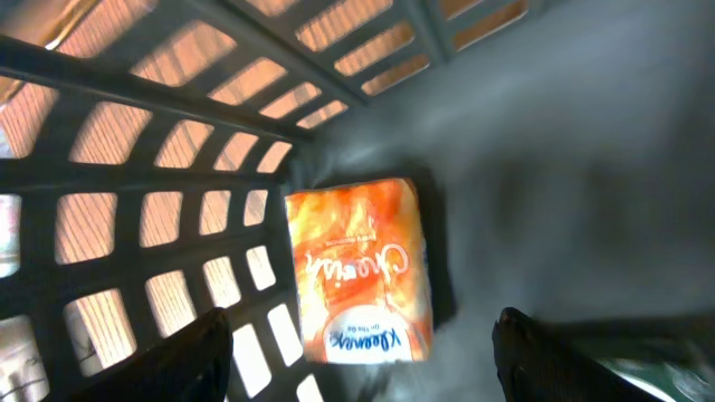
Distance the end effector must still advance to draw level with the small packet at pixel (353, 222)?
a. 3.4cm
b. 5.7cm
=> b
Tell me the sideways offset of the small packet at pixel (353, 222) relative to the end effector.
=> Left by 0.2cm.
